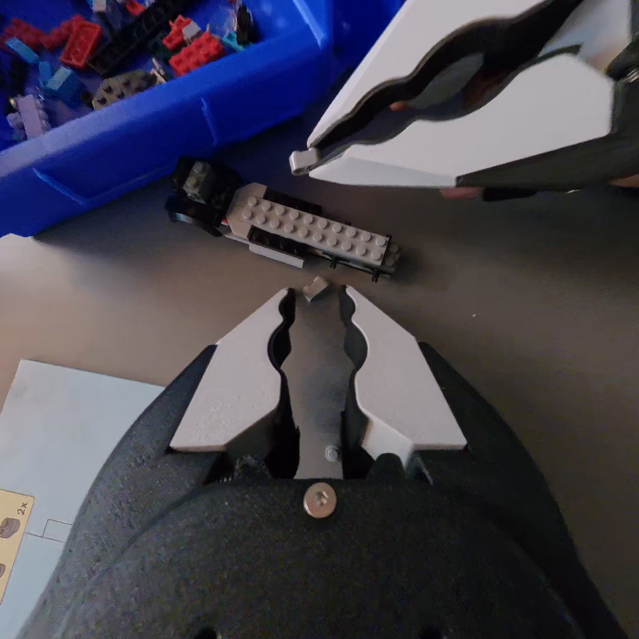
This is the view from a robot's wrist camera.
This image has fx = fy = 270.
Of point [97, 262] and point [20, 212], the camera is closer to point [20, 212].
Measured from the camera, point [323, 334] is 6.0 in away.
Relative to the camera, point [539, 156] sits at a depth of 3.4 in.
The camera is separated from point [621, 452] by 5.5 in.
